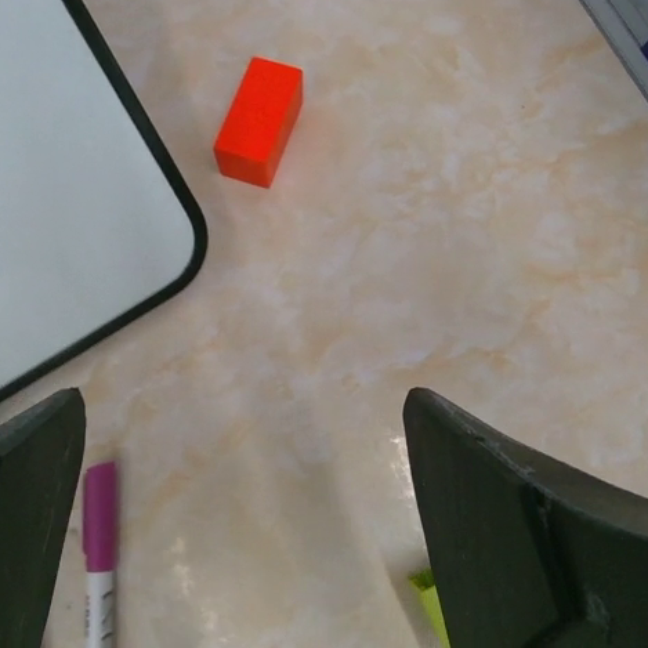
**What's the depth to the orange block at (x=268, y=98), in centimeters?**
about 26.5 cm

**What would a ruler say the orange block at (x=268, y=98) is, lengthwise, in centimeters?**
about 5.5 cm

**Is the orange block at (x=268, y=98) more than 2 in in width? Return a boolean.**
false

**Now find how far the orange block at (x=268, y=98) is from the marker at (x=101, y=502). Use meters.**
about 0.186 m

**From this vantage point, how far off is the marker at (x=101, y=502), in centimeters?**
about 23.9 cm

